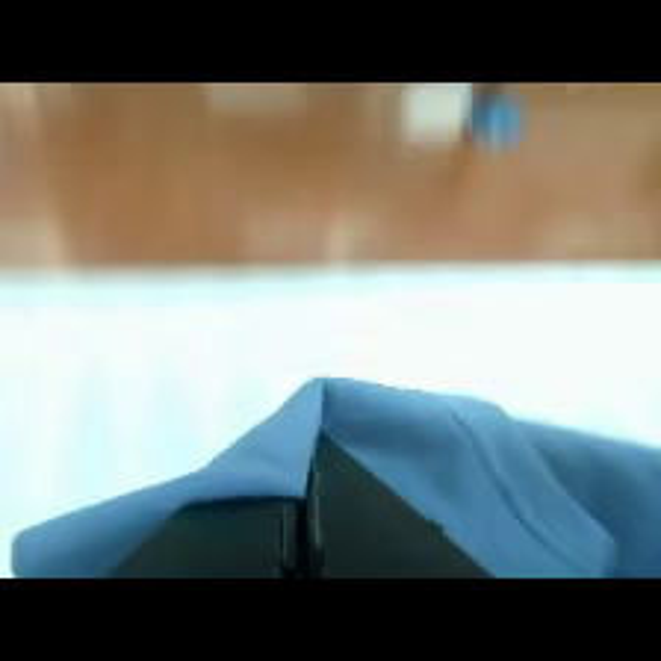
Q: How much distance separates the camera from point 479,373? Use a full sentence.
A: The camera is separated from point 479,373 by 31.2 in.
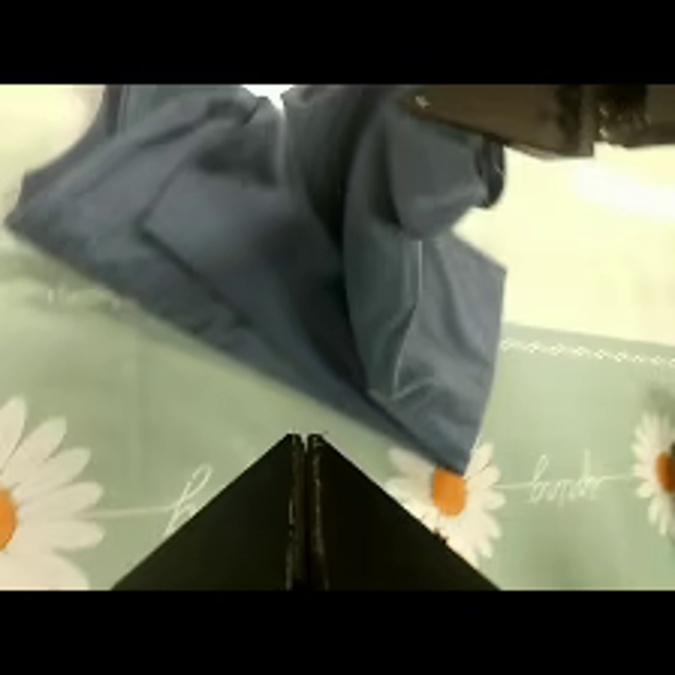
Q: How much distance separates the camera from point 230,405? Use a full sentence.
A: The camera is separated from point 230,405 by 16.2 in.
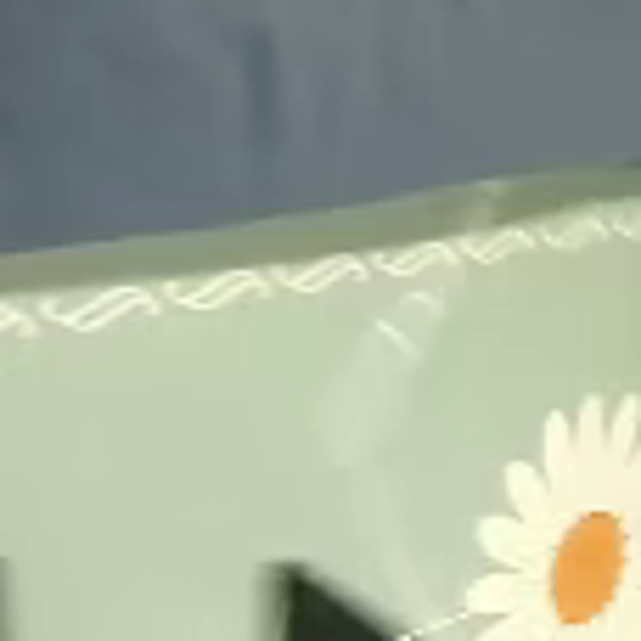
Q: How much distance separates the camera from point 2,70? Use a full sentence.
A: The camera is separated from point 2,70 by 11.6 in.
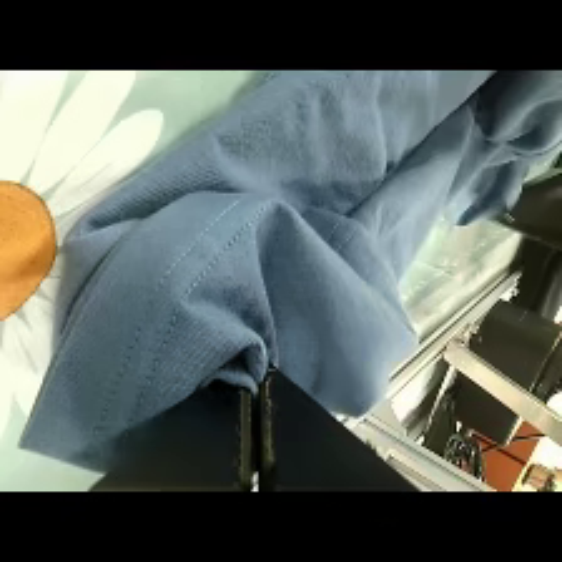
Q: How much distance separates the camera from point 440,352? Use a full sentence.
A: The camera is separated from point 440,352 by 21.8 in.
